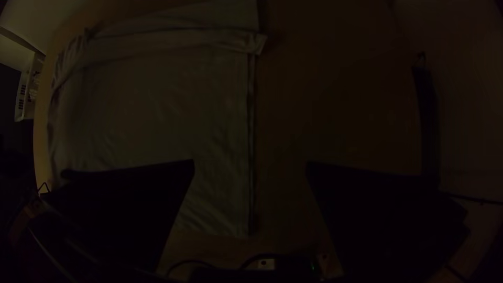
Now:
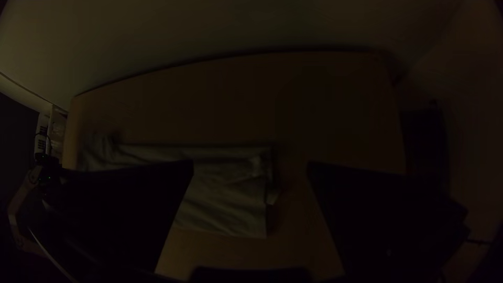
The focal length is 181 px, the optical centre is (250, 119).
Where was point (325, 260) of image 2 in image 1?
[339, 141]
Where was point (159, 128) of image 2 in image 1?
[142, 6]
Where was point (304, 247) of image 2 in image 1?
[307, 114]
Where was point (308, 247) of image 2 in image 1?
[313, 114]
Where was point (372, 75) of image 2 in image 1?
out of view
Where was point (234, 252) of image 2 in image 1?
[208, 124]
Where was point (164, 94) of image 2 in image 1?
out of view
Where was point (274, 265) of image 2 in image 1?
[266, 146]
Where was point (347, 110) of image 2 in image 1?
out of view
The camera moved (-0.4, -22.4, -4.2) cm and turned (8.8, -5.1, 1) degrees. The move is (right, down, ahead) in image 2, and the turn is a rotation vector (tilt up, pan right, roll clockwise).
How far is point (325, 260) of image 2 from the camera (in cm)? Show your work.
In image 1: (339, 141)
Lens distortion: too large to triangulate
Depth ≈ 25.9 cm
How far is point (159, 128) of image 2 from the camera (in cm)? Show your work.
In image 1: (142, 6)
Lens distortion: too large to triangulate
Depth ≈ 39.2 cm
